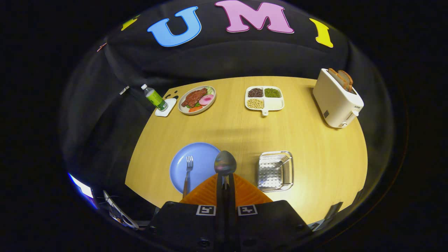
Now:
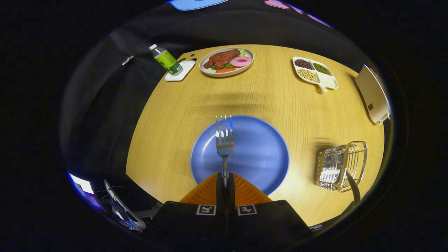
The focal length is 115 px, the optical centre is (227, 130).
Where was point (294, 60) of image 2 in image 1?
[248, 91]
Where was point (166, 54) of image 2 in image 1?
[154, 94]
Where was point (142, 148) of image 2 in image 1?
[139, 166]
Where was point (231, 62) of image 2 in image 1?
[199, 101]
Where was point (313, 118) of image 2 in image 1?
[254, 138]
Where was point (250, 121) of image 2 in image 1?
[205, 146]
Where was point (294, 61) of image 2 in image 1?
[248, 92]
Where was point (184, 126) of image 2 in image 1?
[167, 150]
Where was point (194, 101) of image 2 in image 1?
[174, 133]
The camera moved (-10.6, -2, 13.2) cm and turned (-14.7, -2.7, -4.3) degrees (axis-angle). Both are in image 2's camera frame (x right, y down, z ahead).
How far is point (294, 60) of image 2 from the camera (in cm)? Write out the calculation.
In image 1: (248, 91)
Lens distortion: too large to triangulate
Depth by eye ≈ 28.2 cm
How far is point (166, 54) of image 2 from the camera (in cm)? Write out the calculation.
In image 1: (154, 94)
Lens distortion: too large to triangulate
Depth by eye ≈ 29.9 cm
